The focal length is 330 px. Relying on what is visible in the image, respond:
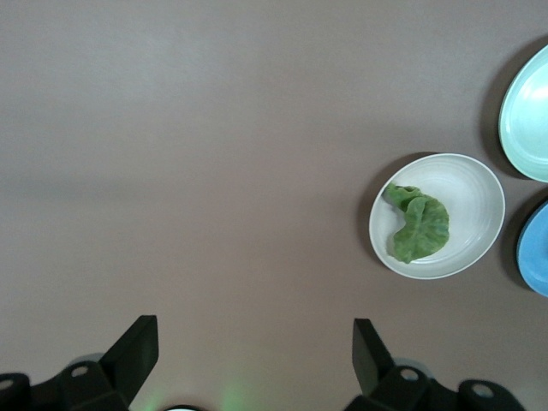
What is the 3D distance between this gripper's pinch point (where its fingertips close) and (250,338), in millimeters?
453

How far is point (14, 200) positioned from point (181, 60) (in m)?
0.336

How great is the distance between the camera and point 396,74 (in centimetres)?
44.3

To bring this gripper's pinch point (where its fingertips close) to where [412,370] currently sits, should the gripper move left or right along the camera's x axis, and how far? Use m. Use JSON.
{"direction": "right", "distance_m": 0.054}

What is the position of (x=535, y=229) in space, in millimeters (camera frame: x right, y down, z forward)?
(391, 31, 496)

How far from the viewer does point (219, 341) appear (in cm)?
58.6

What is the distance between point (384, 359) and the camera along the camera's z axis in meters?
0.116

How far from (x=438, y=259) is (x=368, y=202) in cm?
14.8

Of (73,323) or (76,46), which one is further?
(73,323)

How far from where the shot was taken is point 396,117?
0.461 metres

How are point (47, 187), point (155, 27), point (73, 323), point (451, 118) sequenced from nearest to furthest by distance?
point (155, 27) → point (451, 118) → point (47, 187) → point (73, 323)

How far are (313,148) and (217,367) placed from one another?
0.431 metres

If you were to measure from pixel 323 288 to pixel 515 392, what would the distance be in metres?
0.435

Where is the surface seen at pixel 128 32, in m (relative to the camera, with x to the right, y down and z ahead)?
(-0.192, -0.230, 0.427)

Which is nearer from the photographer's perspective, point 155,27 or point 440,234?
point 155,27

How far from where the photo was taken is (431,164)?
1.534ft

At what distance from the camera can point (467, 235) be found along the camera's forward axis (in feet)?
1.663

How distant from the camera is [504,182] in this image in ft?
1.609

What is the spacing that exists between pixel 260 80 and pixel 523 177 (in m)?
0.410

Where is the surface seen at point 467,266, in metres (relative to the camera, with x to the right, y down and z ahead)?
(0.312, 0.094, 0.538)

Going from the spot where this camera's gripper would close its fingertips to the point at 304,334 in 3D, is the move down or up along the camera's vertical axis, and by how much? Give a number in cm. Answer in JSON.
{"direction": "down", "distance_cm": 15.7}

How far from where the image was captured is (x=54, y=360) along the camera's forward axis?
601 millimetres

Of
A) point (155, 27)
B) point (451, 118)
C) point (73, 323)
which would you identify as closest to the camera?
point (155, 27)

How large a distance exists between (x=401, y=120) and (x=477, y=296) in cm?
33.1

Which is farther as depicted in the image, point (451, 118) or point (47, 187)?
point (47, 187)

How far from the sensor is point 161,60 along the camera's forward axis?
437 millimetres

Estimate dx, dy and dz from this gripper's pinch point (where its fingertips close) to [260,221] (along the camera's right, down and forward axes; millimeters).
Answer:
(-14, -44, 348)
